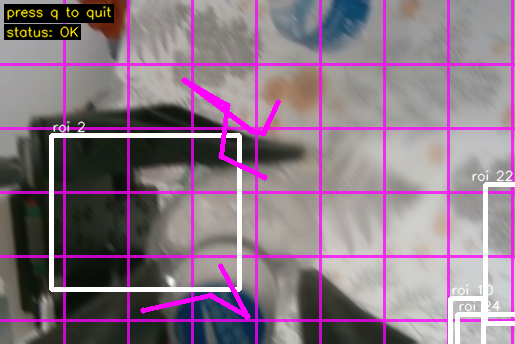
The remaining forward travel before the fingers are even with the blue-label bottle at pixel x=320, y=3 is 0.267 m.
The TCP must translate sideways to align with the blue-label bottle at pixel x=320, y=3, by 0.062 m right.
